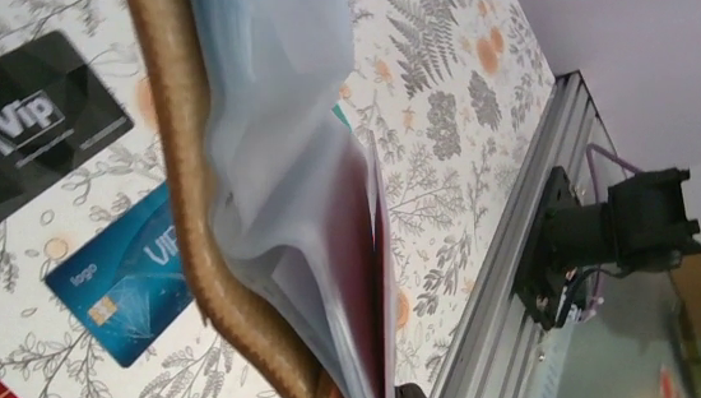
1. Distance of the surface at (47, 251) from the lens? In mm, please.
232 millimetres
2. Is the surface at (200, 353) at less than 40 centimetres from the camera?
yes
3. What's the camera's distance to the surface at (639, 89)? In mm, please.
763 millimetres
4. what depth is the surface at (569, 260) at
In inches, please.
21.7 inches
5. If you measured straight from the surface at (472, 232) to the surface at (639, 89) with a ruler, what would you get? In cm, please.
44.5 centimetres
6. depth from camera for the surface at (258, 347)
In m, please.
0.067 metres
